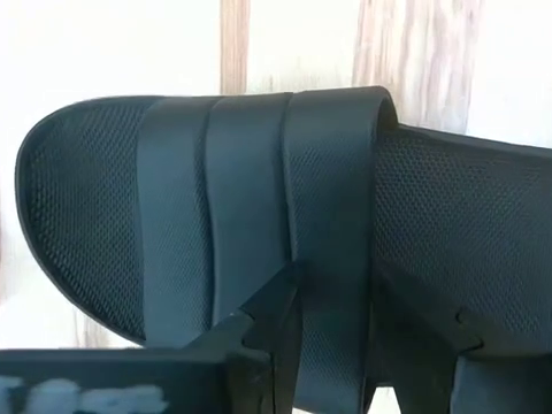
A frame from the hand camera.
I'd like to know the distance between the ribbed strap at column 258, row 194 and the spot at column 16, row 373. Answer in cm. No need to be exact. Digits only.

8

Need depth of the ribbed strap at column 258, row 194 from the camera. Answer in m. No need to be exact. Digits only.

0.11

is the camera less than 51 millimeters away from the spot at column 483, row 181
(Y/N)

N

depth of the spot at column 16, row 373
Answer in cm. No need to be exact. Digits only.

4

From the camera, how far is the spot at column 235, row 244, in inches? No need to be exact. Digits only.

5

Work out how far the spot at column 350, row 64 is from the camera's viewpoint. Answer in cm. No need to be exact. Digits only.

14

